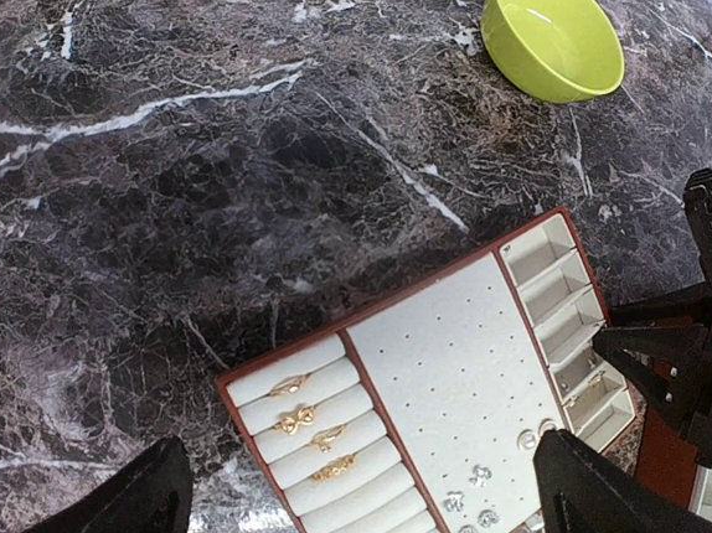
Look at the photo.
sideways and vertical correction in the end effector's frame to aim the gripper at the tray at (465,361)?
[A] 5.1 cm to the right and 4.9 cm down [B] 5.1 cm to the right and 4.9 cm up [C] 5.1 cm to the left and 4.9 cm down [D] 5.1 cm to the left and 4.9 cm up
A
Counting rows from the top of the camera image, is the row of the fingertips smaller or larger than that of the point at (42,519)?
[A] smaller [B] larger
A
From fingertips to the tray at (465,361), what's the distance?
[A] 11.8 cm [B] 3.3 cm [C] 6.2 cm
A
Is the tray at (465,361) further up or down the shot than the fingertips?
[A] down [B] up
B
